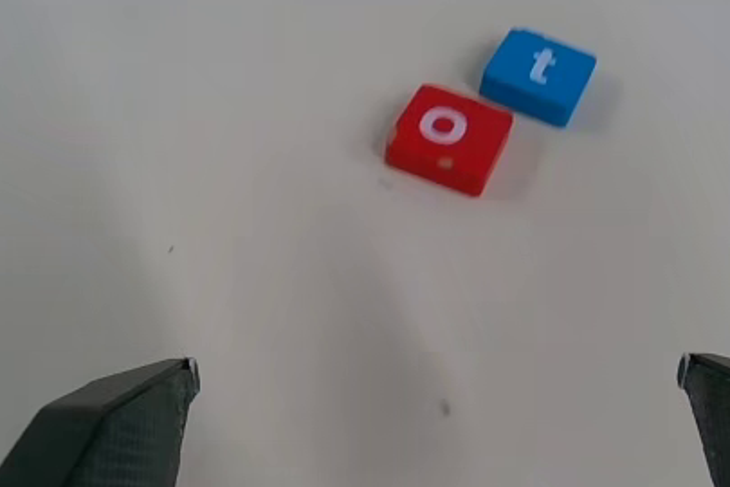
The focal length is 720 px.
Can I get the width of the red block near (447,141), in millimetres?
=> 32 millimetres.
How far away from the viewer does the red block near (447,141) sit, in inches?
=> 8.4 inches.
